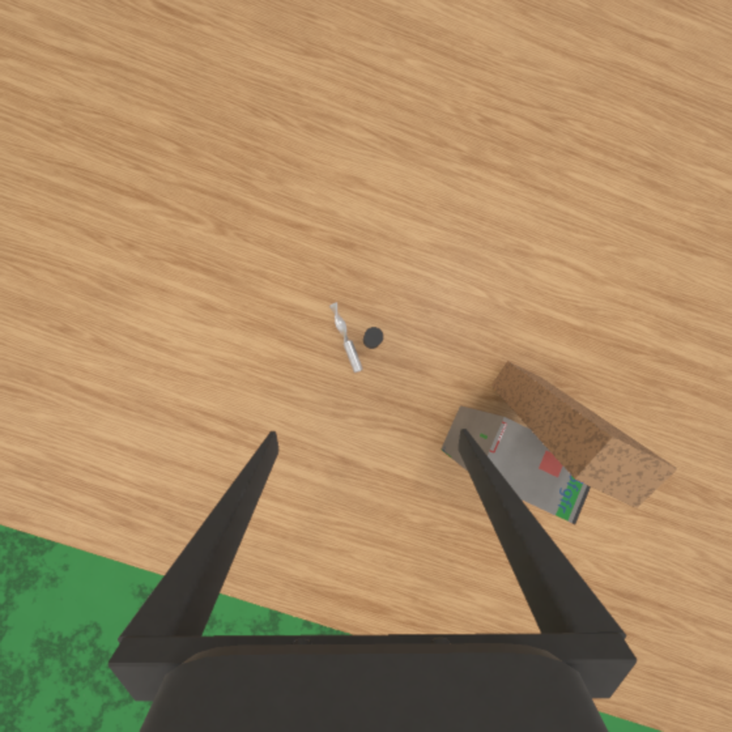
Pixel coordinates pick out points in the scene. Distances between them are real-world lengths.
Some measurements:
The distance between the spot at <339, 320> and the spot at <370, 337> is 4.9 centimetres.
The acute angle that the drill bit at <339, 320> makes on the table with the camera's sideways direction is 69°.
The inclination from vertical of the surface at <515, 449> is 90°.
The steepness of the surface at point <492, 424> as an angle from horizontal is 90°.
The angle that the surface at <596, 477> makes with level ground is 22°.
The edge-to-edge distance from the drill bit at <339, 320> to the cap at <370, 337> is 1.2 centimetres.
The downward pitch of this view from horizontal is 86°.
